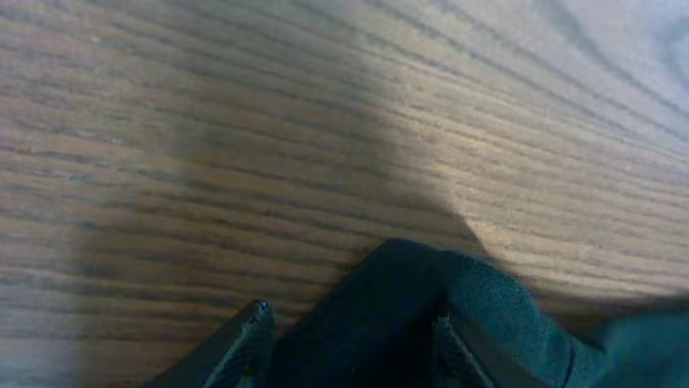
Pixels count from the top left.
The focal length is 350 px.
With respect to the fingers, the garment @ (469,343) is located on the right.
